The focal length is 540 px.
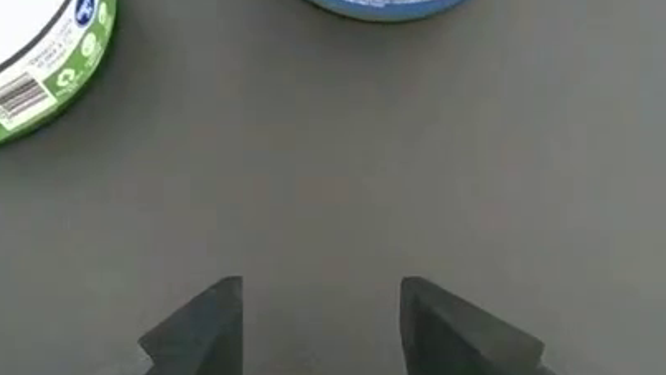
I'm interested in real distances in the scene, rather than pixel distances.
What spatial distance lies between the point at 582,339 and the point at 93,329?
12.6 cm

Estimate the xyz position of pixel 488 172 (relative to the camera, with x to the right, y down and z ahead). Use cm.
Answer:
(4.2, -0.4, 15.4)

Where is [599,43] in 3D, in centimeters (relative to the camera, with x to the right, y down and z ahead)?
(7.8, -4.2, 17.0)

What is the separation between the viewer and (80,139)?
0.461 feet

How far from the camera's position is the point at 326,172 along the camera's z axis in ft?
0.484

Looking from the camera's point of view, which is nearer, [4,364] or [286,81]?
[4,364]

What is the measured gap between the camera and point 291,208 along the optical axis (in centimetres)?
14.3

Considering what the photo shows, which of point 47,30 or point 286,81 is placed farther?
point 286,81

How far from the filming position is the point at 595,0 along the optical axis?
17.5 centimetres

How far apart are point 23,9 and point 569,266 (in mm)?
149

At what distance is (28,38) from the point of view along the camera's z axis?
4.41 inches

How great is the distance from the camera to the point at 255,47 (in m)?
0.155

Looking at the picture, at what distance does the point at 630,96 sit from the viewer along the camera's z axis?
16.7cm

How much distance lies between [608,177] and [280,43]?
0.100 meters

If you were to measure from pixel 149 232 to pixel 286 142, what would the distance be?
44 mm

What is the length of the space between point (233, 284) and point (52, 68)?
0.237ft

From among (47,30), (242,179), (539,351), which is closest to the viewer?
(539,351)

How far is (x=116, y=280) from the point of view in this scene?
13.2 cm

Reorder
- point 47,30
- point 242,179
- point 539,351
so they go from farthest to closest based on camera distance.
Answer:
point 242,179, point 47,30, point 539,351

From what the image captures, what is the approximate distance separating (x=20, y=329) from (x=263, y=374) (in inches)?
2.45

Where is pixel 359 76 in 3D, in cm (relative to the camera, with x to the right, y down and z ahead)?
(0.7, -3.2, 15.7)

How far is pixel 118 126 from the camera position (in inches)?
5.63

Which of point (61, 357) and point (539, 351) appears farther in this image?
point (61, 357)
